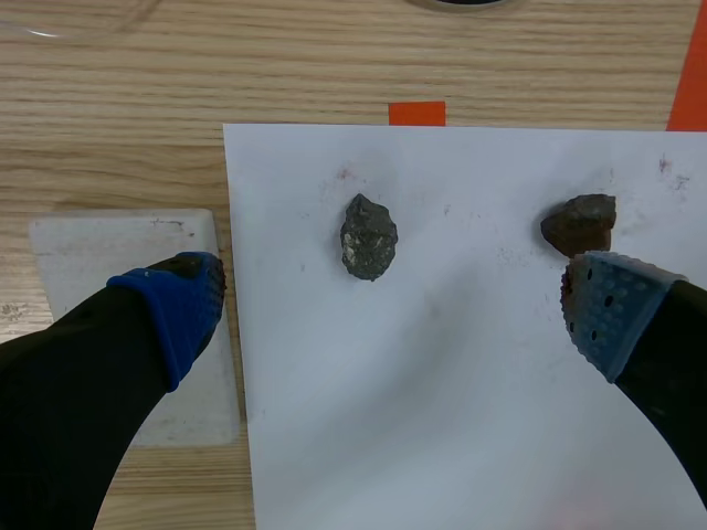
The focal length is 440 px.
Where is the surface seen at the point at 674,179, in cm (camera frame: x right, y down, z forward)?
(12.0, -3.6, 16.3)

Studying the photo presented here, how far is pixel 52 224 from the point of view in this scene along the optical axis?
14.6 centimetres

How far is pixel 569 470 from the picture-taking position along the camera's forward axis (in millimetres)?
215

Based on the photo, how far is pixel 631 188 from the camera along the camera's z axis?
6.44 inches

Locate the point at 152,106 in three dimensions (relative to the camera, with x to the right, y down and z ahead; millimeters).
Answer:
(-69, -56, 146)

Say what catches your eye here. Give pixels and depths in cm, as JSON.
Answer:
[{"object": "white paper", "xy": [441, 419], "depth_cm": 19.9}]

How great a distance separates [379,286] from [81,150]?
11.8cm

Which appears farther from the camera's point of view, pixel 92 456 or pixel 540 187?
pixel 540 187

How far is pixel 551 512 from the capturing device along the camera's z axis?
8.83 inches

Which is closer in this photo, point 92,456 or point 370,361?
point 92,456

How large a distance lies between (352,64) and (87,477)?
134 millimetres

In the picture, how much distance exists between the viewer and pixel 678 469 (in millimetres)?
218

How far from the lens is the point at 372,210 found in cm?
15.0

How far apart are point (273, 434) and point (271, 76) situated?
0.490 feet

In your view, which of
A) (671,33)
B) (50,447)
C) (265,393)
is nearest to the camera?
(50,447)

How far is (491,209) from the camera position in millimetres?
164

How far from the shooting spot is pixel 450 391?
0.635ft
